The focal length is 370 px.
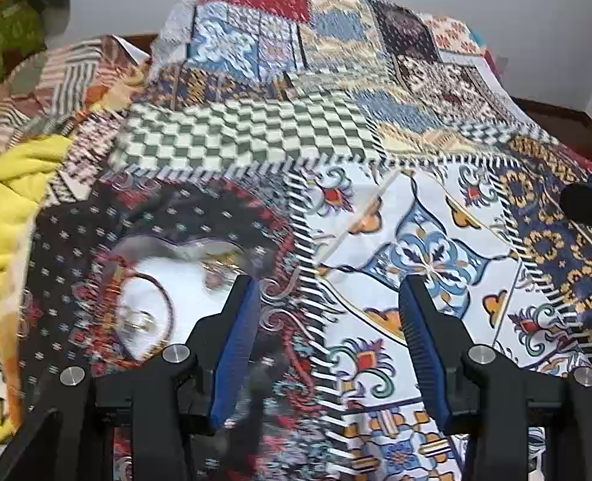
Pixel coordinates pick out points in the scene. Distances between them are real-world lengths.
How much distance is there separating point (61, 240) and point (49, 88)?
767mm

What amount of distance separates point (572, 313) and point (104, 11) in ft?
5.921

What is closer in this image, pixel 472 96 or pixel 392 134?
pixel 392 134

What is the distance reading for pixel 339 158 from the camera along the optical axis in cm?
31.1

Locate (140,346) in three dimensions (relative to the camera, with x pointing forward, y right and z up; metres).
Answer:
(0.182, -0.085, -0.059)

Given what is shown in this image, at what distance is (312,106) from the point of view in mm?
369

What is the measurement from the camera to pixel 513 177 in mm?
327

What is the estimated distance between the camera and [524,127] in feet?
1.801

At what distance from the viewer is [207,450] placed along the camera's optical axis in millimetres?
172

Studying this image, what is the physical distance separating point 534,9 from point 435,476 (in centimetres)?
199.6

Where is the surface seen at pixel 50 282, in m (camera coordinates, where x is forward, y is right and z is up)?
(0.252, -0.203, -0.041)

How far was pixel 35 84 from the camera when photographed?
29.21 inches

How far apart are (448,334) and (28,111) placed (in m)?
0.955

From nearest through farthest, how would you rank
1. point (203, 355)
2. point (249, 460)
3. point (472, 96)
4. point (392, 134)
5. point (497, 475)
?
point (497, 475) < point (203, 355) < point (249, 460) < point (392, 134) < point (472, 96)

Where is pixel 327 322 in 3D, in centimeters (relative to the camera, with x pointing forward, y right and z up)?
(23.5, 2.0, -5.4)

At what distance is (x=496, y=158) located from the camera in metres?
0.339

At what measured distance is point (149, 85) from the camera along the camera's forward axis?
1.736ft

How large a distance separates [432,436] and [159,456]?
184mm

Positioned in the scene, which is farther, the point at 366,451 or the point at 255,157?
the point at 255,157

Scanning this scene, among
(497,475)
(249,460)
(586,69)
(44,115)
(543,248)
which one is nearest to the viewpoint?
(497,475)

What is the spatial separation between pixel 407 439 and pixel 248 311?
5.64 inches

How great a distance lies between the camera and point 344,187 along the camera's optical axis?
29.9 centimetres

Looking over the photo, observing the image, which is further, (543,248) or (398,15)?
(398,15)
